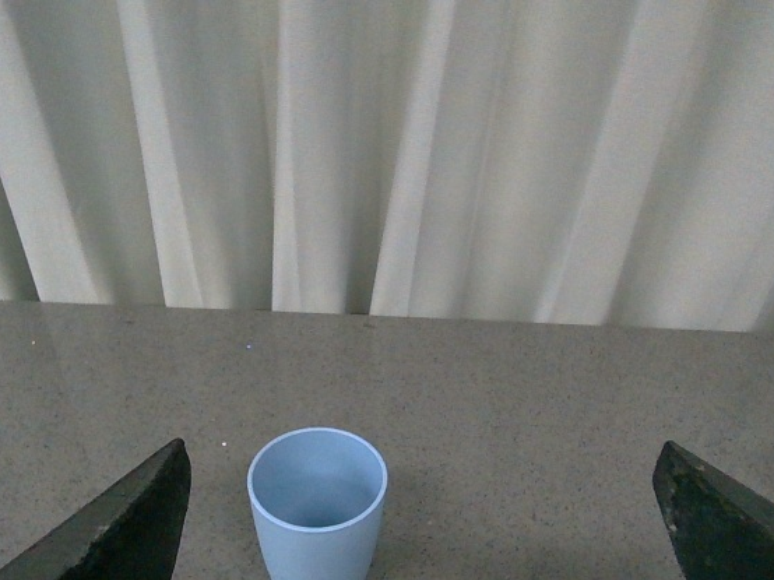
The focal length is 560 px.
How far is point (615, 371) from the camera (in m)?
0.597
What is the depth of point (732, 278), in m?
0.647
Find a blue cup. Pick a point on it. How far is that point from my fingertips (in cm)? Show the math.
Where the fingertips would meet: at (414, 461), depth ≈ 10.2 cm
Blue cup: at (317, 481), depth ≈ 36.8 cm
Forward = object depth - fingertip depth = 36.8 - 10.2 = 26.6 cm
Right of the fingertips ≈ -4.0 cm
Down from the fingertips ≈ 7.0 cm
Distance = sqrt(forward^2 + right^2 + down^2) = sqrt(26.6^2 + (-4.0)^2 + 7.0^2) = 27.8 cm
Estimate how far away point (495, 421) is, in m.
0.518
